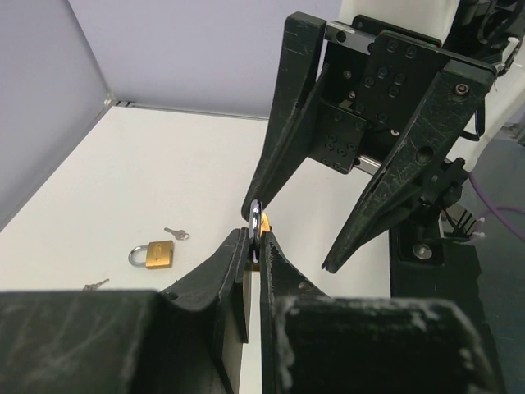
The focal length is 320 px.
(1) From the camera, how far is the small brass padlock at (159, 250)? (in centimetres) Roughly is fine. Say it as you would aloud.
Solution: Fifty-four centimetres.
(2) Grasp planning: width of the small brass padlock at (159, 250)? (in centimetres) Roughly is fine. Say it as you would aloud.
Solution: Four centimetres.
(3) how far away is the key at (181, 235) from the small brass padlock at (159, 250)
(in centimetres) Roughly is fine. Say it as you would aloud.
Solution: Five centimetres.
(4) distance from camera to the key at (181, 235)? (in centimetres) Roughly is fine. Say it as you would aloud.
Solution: Fifty-seven centimetres.
